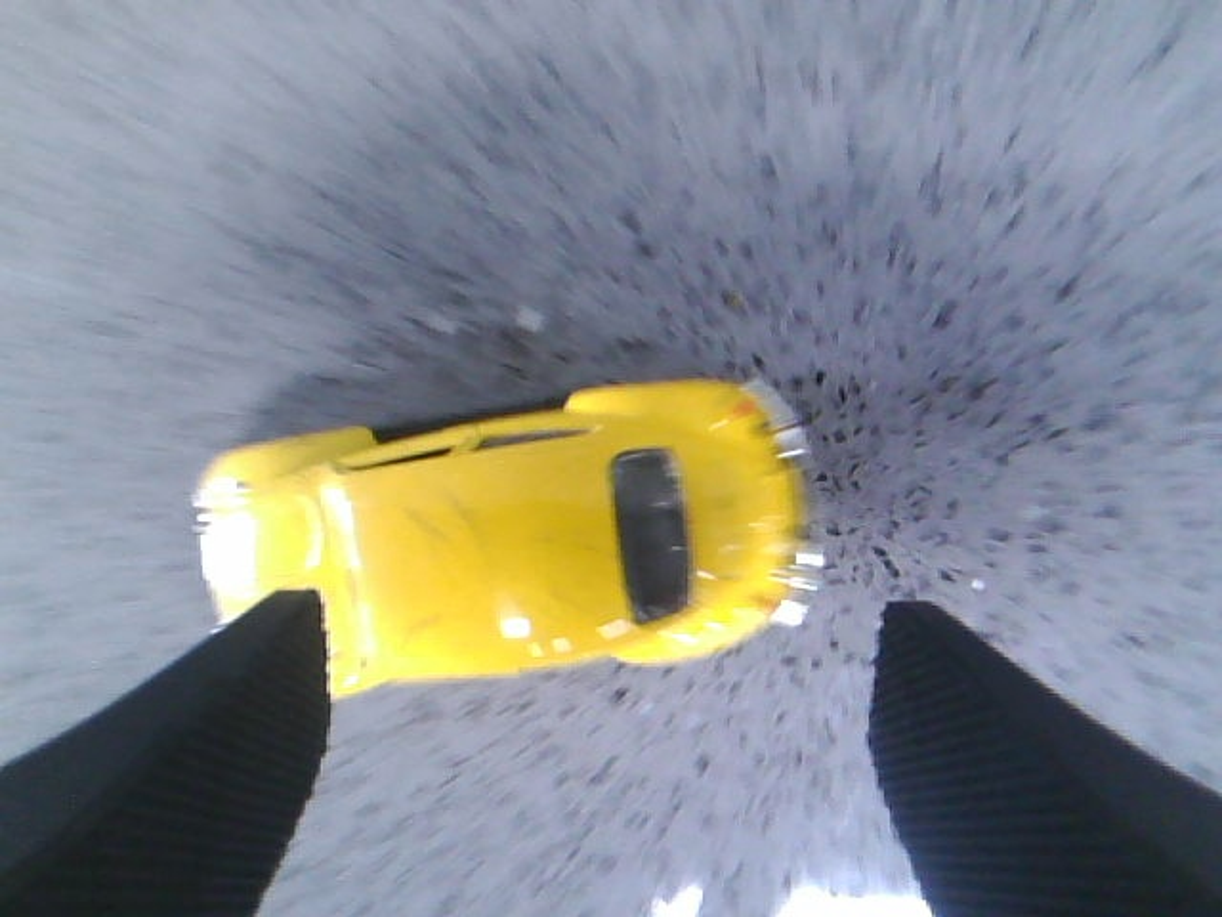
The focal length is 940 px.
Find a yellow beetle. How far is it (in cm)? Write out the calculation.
Location: (625, 524)
Edge pixels: (209, 587), (802, 500)
Apparent size = sqrt((802 - 209)^2 + (587 - 500)^2) = 599 px
Actual size: about 9.5 cm
Distance from the camera = focal length * actual size / apparent size = 940 * 9.5 / 599 = 14.9 cm
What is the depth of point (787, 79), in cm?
16.2
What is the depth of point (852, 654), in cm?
16.9
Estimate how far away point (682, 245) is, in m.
0.169
